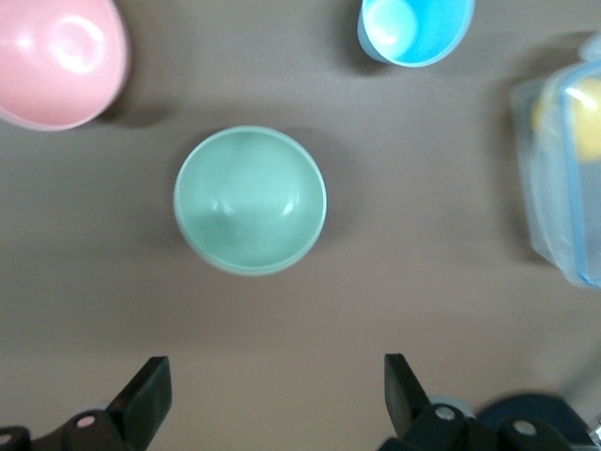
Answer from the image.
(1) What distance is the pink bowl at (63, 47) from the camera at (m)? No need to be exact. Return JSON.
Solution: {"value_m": 0.32}
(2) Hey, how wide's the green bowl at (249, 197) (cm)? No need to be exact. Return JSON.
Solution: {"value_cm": 14}
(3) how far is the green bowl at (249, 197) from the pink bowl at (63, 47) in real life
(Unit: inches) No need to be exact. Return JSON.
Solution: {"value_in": 8}
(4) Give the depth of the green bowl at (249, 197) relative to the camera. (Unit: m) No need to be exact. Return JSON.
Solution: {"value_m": 0.37}
